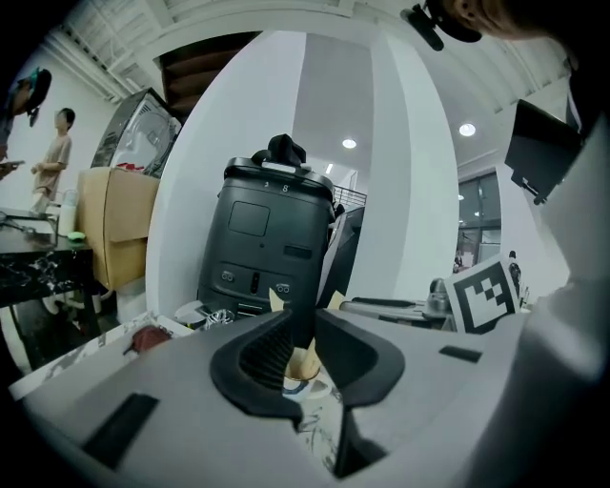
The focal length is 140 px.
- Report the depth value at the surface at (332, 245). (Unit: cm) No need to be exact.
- 110 centimetres.
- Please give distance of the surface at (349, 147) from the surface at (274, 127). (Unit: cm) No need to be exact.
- 470 centimetres.
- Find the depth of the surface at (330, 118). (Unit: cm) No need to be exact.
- 379 centimetres.
